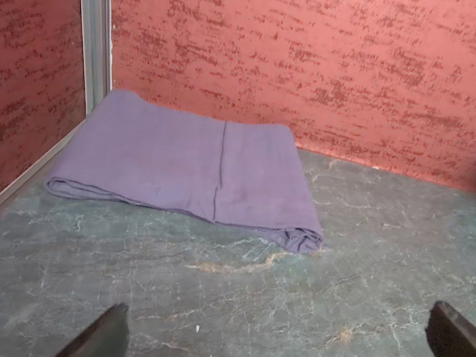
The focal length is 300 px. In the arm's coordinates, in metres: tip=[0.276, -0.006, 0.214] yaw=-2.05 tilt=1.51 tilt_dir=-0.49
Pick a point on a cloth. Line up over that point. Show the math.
Cloth: at (148, 155)
Going straight down, the gripper lands: below the picture
Offset right in the picture ≈ -0.141 m
Offset up in the picture ≈ 0.306 m
Picture right, in the arm's axes = (cos(yaw), sin(yaw)) = (cos(-2.05), sin(-2.05)) = (-0.461, -0.887)
Picture up, in the arm's axes = (-sin(yaw), cos(yaw)) = (0.887, -0.461)
Move = offset right × picture right + offset up × picture up = -0.141 × (-0.461, -0.887) + 0.306 × (0.887, -0.461) = (0.336, -0.016) m
New position = tip + move = (0.276, -0.006) + (0.336, -0.016) = (0.612, -0.022) m
Distance to move = √(0.336² + (-0.016)²) = 0.336 m
Lined up to begin with (within 0.02 m)? 0.336 ≥ 0.02, so no
